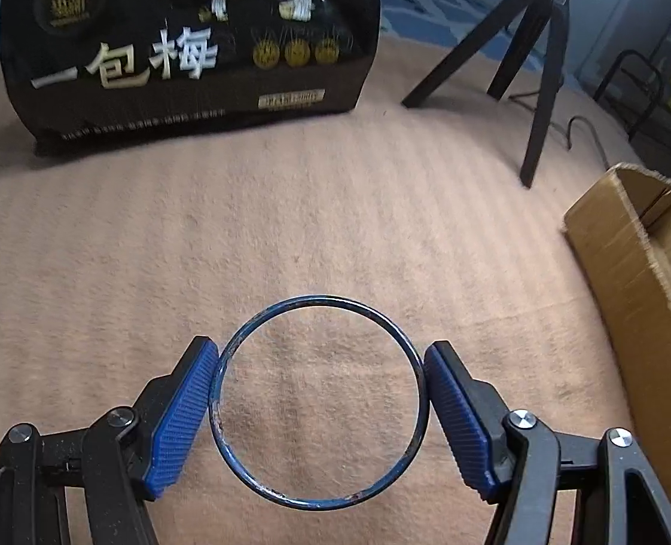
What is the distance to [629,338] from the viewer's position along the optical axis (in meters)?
0.178

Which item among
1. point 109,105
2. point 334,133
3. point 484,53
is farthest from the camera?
point 484,53

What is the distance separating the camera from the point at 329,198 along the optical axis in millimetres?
209

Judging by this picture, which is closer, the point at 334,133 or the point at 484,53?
the point at 334,133

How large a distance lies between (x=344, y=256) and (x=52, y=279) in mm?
154

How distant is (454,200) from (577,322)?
117 millimetres

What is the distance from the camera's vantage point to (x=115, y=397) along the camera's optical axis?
13.0 centimetres

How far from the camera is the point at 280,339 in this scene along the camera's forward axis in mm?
161

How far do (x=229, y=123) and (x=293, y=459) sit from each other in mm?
201

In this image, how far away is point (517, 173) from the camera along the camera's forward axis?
271mm

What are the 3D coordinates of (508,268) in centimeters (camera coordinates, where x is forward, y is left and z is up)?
(21.2, -10.8, 0.1)

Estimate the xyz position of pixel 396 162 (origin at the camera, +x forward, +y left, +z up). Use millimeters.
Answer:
(239, -42, 74)

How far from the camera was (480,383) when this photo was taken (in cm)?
9.3

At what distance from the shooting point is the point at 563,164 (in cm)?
30.0

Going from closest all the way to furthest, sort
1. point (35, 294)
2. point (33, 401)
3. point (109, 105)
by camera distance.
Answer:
1. point (33, 401)
2. point (35, 294)
3. point (109, 105)

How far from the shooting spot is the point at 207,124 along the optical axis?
8.50 inches

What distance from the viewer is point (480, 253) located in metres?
0.213

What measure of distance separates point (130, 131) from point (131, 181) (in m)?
0.039

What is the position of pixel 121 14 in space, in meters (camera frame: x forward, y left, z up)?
(0.137, 0.115, 0.139)

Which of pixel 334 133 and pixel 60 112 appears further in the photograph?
pixel 334 133

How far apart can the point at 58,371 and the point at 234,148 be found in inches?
6.46

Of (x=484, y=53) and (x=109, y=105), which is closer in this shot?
(x=109, y=105)

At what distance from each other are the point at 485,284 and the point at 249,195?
0.143 metres
